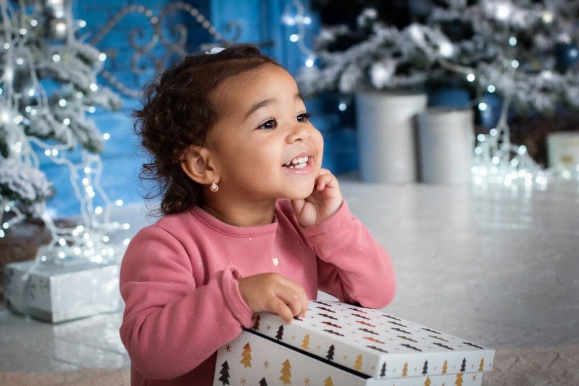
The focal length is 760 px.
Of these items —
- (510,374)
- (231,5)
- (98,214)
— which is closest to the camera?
(510,374)

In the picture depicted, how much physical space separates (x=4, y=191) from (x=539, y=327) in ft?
4.17

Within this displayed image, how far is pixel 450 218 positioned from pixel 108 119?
4.64 ft

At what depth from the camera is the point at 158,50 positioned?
3455 millimetres

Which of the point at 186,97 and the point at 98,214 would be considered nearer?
the point at 186,97

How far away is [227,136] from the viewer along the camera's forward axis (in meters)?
0.98

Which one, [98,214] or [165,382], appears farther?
[98,214]

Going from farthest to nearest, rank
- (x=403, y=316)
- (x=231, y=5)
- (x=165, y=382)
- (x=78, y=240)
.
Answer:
(x=231, y=5) → (x=78, y=240) → (x=403, y=316) → (x=165, y=382)

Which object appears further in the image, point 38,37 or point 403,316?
point 38,37

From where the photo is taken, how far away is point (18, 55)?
6.50 feet

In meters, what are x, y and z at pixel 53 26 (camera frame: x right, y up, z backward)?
(-0.66, 0.47, -2.14)

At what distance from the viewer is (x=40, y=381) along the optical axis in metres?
1.43

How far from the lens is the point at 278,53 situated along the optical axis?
3672mm

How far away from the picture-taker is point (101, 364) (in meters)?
1.52

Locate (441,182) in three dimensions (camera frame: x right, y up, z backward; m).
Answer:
(0.70, 0.05, -3.48)

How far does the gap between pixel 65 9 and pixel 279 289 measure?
1639 millimetres

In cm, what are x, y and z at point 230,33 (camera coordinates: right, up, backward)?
(-27, 75, -354)

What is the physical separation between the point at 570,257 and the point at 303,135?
1396 mm

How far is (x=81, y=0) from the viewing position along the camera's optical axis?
3102 millimetres

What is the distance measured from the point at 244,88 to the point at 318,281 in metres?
0.33

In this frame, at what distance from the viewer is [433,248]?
7.59 feet

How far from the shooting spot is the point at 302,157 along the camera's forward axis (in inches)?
39.2

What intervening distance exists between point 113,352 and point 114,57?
195 centimetres
